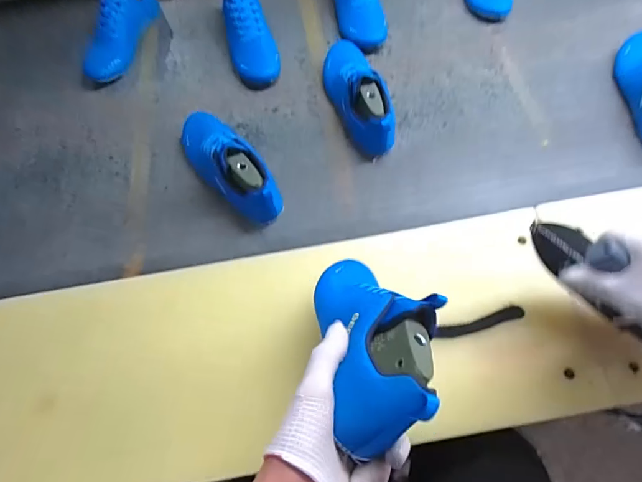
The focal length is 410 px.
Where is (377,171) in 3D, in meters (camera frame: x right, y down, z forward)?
(0.100, -0.120, 0.704)

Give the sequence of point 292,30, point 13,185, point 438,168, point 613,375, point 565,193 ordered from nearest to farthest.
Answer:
point 613,375 < point 565,193 < point 438,168 < point 13,185 < point 292,30

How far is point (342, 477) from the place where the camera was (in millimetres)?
317

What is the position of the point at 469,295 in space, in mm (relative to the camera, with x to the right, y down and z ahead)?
(201, 74, 540)

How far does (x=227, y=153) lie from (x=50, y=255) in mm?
344

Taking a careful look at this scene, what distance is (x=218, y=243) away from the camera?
661 mm

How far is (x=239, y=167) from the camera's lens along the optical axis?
2.072 feet

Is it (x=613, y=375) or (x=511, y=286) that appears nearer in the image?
(x=613, y=375)

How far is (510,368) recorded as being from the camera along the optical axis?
18.89 inches

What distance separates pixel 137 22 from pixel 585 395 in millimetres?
1060

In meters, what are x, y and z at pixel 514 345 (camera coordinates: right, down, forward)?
(0.240, 0.130, 0.490)

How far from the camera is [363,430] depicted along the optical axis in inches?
12.31

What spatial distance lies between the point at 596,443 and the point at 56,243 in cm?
129.3

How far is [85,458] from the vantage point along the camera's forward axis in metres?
0.597

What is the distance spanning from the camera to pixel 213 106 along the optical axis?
2.707 ft

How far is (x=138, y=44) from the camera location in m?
0.938

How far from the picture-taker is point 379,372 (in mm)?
318

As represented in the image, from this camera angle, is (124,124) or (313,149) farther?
(124,124)

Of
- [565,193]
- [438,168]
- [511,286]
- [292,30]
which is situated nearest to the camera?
[511,286]

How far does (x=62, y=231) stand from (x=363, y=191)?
50.6 centimetres

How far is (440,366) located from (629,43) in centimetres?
71.9

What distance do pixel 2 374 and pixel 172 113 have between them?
50.5cm

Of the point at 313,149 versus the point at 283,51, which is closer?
the point at 313,149
